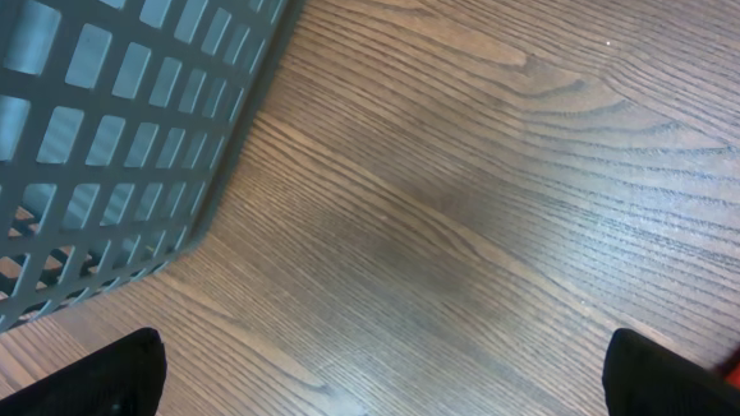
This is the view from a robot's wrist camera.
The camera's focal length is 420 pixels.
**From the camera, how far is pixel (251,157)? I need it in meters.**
About 0.342 m from the camera.

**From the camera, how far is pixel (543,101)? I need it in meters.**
About 0.276 m from the camera.

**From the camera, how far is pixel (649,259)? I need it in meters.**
About 0.260 m from the camera.

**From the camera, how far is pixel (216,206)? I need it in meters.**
About 0.349 m from the camera.

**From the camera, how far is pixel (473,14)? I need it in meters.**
About 0.289 m from the camera.

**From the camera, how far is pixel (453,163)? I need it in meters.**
About 0.295 m from the camera.

